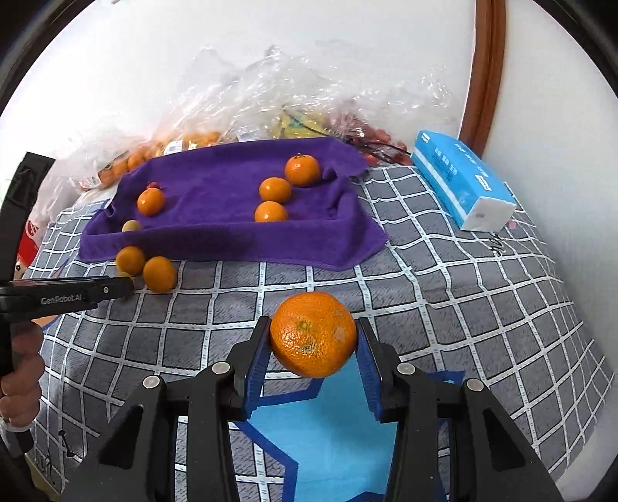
<question>The purple towel at column 216, row 228 — depth, in centimetres? Answer in JSON.</question>
<answer>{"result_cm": 20.0}</answer>
<question>The blue tissue pack at column 464, row 182 — depth, in centimetres? Answer in JSON.</question>
<answer>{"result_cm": 22.0}</answer>
<question>The large tangerine at column 313, row 334 — depth, in centimetres? Answer in JSON.</question>
<answer>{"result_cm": 9.8}</answer>
<question>The point at column 141, row 163 — depth, in centimetres? Answer in JSON.</question>
<answer>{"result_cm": 38.5}</answer>
<question>The grey checked cloth at column 464, row 290 — depth, in centimetres? Answer in JSON.</question>
<answer>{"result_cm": 18.6}</answer>
<question>The point at column 368, row 411 — depth, in centimetres? Answer in JSON.</question>
<answer>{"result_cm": 13.1}</answer>
<question>How much further from the lens than the point at column 338, row 323 is the point at column 143, row 123, in centimetres? Answer in JSON.</question>
<answer>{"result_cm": 27.9}</answer>
<question>In this photo, does the point at column 303, row 129 lie less than 49 centimeters from the point the shot was taken from? Answer in JSON.</question>
<answer>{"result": true}</answer>
